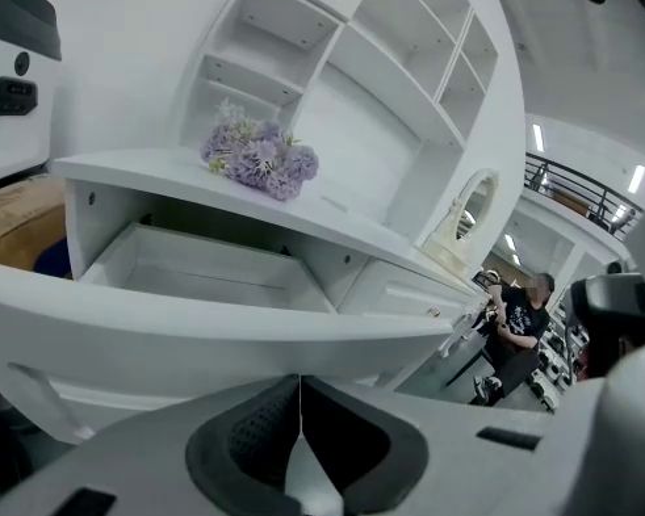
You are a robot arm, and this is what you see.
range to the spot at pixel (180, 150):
425 millimeters
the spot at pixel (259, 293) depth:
388 millimeters
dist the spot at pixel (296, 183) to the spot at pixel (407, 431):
261 millimeters
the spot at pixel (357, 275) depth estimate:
320 millimeters
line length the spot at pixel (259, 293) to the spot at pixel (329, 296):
145 millimeters
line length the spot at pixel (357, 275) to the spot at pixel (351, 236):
87 millimeters
